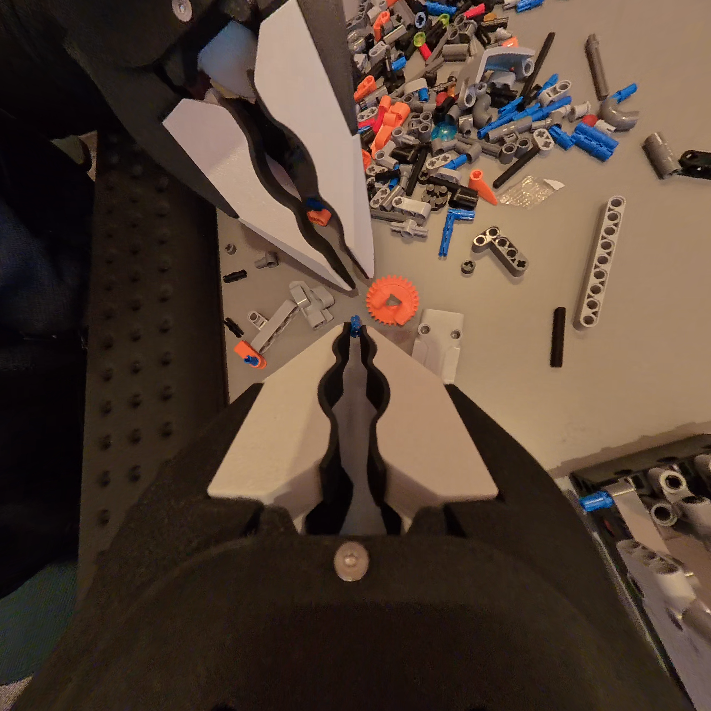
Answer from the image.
Figure out whether the spot at pixel x=452, y=339 or the spot at pixel x=206, y=113 is nearer the camera.
the spot at pixel x=206, y=113

Need depth of the spot at pixel x=603, y=540 from the camera. In centimetres, please.
13.2 cm

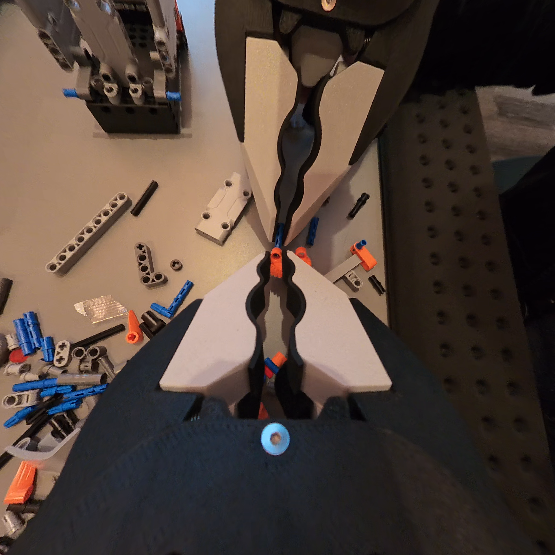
Figure out whether the spot at pixel x=98, y=33 or the spot at pixel x=113, y=469 is nearer the camera.
the spot at pixel x=113, y=469

Need depth of the spot at pixel x=110, y=400 from the camera. In centimetres, please.
6.0 cm

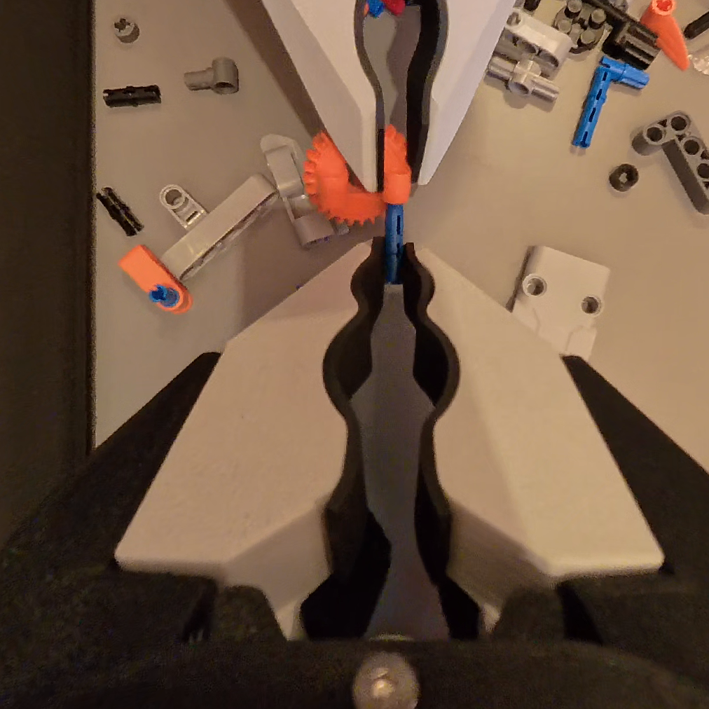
Figure out whether the spot at pixel x=448, y=79 or the spot at pixel x=129, y=66 is nearer the camera.
the spot at pixel x=448, y=79

Need depth of the spot at pixel x=627, y=281 from the camera. In centimetres, please.
16.1 cm

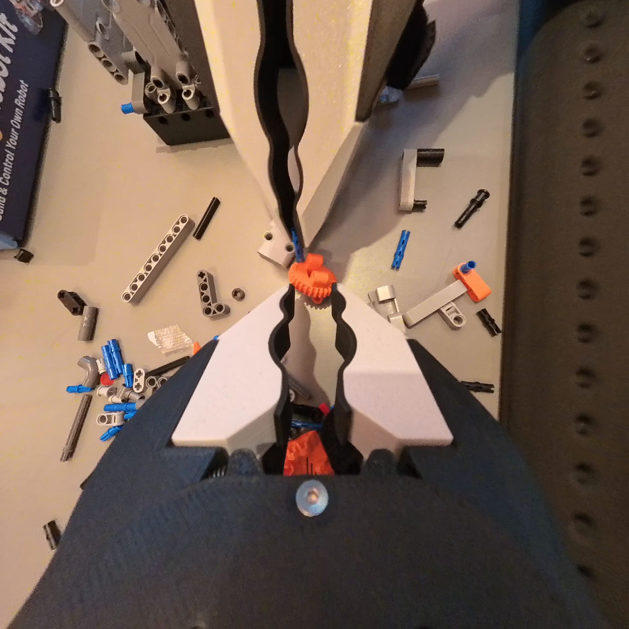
Figure out whether the spot at pixel x=492, y=466 or the spot at pixel x=132, y=406 is nearer the camera.
the spot at pixel x=492, y=466

Need depth of the spot at pixel x=380, y=62 from the camera. In centimetres, please.
8.3 cm

